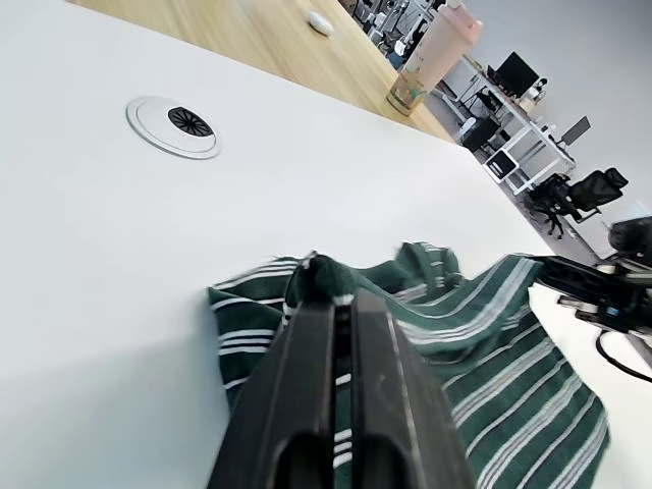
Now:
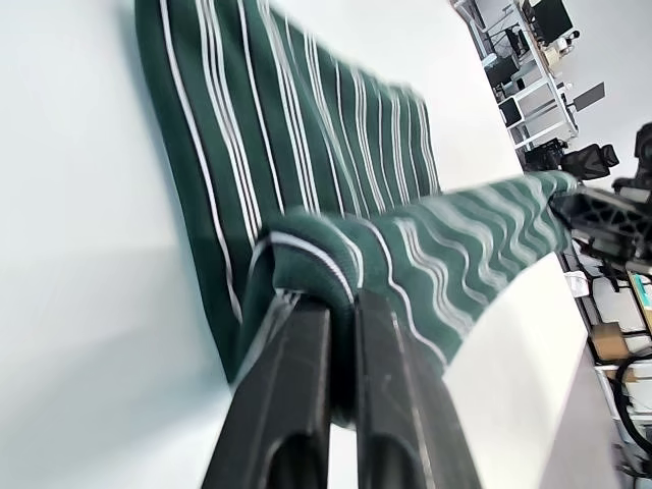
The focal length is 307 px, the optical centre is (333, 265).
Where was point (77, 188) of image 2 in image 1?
out of view
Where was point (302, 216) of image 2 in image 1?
moved
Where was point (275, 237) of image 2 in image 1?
moved
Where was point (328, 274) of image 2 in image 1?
moved
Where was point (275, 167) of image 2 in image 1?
out of view
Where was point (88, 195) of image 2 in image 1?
out of view
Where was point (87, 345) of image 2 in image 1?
out of view
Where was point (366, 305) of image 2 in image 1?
on the gripper
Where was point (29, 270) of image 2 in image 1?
out of view
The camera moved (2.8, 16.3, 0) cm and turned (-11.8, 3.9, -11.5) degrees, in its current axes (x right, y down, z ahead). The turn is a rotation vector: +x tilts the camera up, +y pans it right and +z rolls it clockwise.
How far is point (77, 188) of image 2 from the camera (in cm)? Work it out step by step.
In image 1: out of view, so can't triangulate
Estimated depth ≈ 10.8 cm
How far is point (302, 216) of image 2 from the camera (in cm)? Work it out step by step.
In image 1: it moved, so can't triangulate
Estimated depth ≈ 9.2 cm
